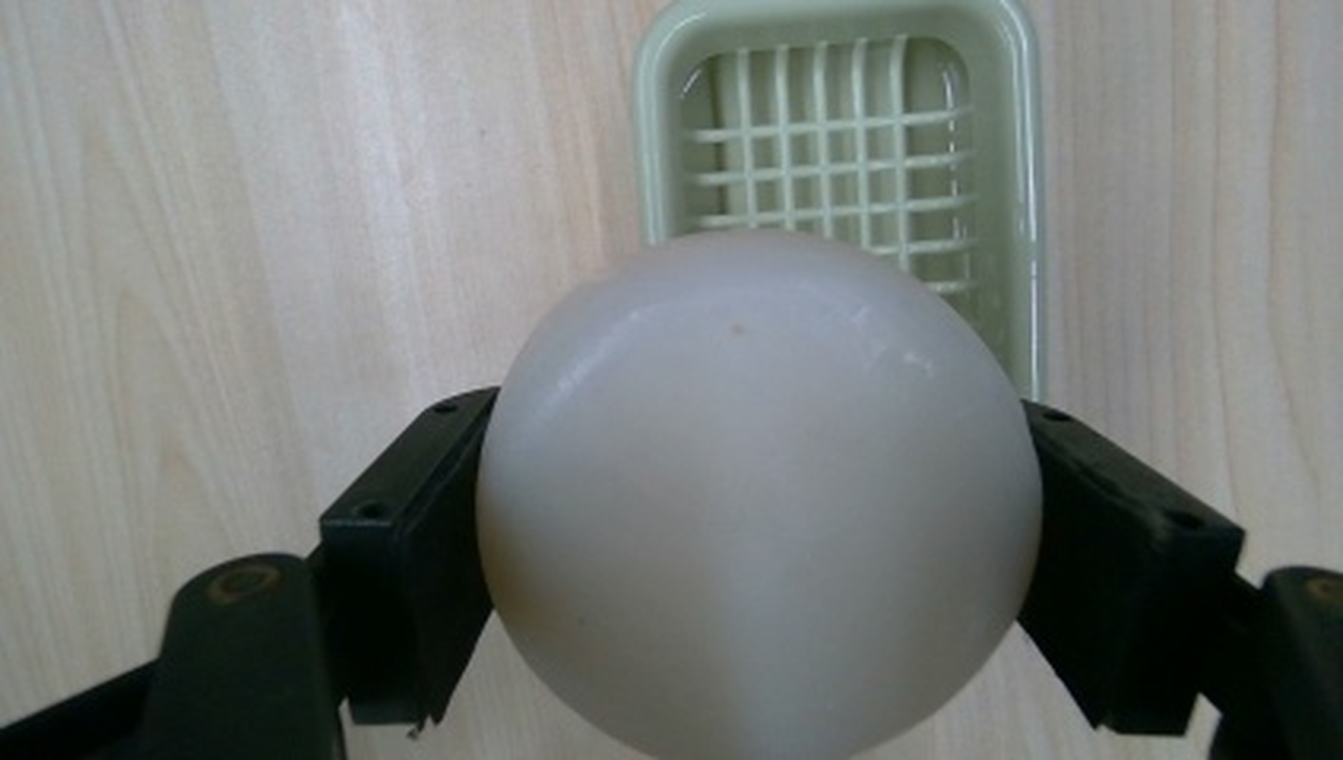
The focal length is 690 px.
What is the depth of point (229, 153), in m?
0.175
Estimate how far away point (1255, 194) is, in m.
0.176
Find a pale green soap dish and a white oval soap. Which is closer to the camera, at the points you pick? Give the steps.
Pale green soap dish: pixel (837, 115), depth ≈ 15.5 cm
White oval soap: pixel (758, 514), depth ≈ 7.1 cm
Compare the depths: 7.1 < 15.5
Answer: white oval soap
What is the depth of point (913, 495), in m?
0.071
